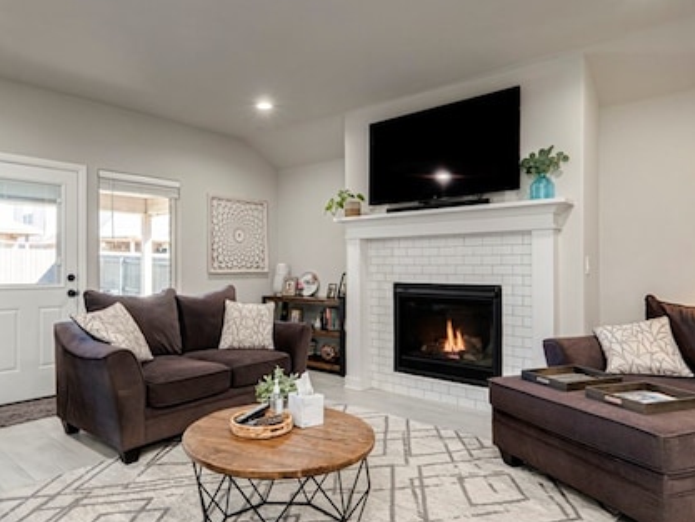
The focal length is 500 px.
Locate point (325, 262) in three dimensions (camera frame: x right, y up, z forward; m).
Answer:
(-0.26, -0.02, 5.71)

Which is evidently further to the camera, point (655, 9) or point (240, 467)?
point (655, 9)

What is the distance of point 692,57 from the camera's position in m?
3.52

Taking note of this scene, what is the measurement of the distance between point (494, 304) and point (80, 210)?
3588mm

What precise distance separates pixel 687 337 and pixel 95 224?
4.57 metres

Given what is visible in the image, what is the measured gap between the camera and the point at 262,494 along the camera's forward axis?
238 cm

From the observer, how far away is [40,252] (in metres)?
4.06

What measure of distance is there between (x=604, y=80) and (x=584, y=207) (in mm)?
1015

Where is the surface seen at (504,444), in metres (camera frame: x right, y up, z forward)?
(0.86, -1.02, 2.84)

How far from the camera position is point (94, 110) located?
4413mm

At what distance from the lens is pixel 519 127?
12.6ft

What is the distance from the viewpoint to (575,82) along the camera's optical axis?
11.9 ft

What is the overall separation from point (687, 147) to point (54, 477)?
4.65 meters

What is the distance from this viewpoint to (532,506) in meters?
2.38

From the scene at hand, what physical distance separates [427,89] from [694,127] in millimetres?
1922

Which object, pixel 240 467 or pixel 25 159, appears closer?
pixel 240 467

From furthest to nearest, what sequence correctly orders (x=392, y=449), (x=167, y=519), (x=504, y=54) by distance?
1. (x=504, y=54)
2. (x=392, y=449)
3. (x=167, y=519)

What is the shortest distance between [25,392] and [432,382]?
3378 mm

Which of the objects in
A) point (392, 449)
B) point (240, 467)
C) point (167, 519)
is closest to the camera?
point (240, 467)

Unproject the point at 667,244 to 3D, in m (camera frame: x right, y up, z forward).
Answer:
(2.34, 0.12, 3.93)

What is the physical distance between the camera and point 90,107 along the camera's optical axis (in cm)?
439

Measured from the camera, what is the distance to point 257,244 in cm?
592
